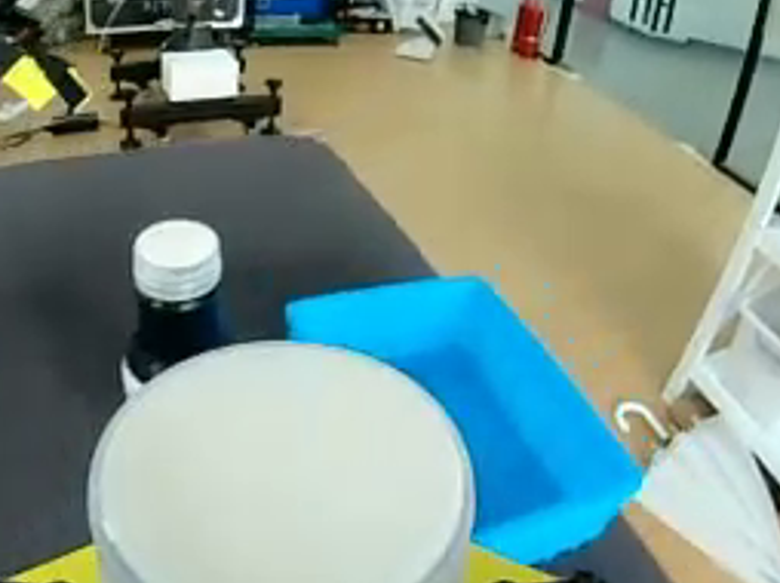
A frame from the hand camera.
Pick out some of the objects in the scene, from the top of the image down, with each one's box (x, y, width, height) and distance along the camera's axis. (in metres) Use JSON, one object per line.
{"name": "black trash can", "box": [454, 3, 37, 46], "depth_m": 4.201}
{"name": "blue plastic bin", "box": [286, 279, 356, 286], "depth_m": 0.438}

